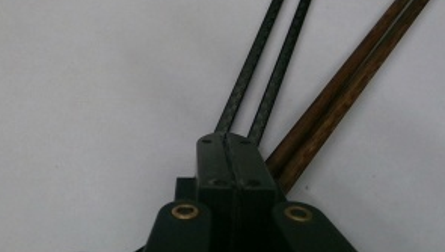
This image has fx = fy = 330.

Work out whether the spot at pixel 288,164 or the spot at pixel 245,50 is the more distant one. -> the spot at pixel 245,50
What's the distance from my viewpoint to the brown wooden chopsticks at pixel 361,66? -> 13.9 cm
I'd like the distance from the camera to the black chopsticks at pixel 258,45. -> 13.9 cm
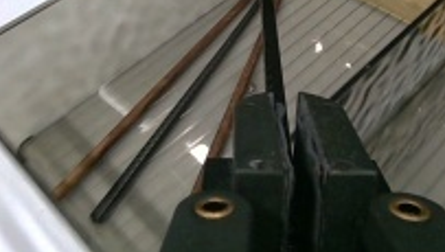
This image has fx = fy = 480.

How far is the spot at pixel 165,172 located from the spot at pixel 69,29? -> 9.8 cm
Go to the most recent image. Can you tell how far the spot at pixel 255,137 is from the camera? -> 8.6 cm
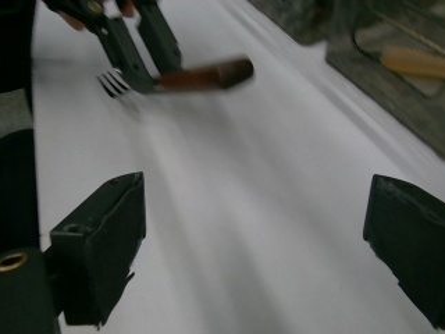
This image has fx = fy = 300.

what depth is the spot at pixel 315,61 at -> 28.3 cm
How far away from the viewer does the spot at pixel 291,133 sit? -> 23.1 cm
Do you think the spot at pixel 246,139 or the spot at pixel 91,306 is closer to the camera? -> the spot at pixel 91,306
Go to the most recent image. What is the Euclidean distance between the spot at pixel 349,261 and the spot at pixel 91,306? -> 14.3 cm
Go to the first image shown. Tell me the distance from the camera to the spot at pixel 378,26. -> 14.7 cm
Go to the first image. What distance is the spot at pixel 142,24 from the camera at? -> 14.3 cm
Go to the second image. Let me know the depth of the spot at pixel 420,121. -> 23.5 cm
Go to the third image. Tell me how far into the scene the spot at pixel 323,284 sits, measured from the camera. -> 16.0 cm
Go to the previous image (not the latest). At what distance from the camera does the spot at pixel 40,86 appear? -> 27.9 cm
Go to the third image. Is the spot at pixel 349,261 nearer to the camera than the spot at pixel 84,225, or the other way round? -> the spot at pixel 84,225
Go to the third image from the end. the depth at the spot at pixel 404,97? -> 13.4 cm
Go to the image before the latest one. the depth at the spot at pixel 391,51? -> 21.1 cm
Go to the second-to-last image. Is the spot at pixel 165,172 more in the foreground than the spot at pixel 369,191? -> nope
